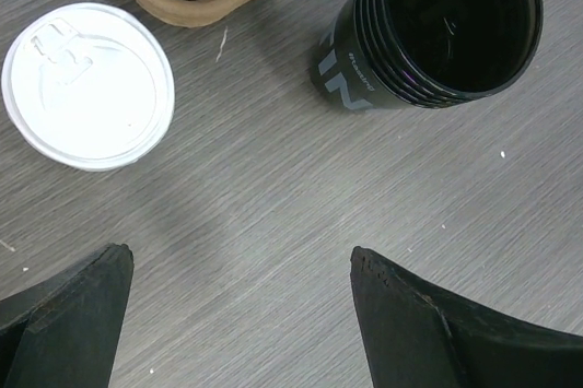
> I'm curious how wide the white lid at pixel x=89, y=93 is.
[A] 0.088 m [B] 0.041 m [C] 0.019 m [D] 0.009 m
A
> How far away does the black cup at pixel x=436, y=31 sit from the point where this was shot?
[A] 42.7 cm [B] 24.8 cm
B
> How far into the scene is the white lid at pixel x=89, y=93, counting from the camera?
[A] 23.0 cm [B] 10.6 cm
A
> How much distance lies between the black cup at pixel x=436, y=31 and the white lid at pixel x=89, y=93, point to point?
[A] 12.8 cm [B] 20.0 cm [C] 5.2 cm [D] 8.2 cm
B
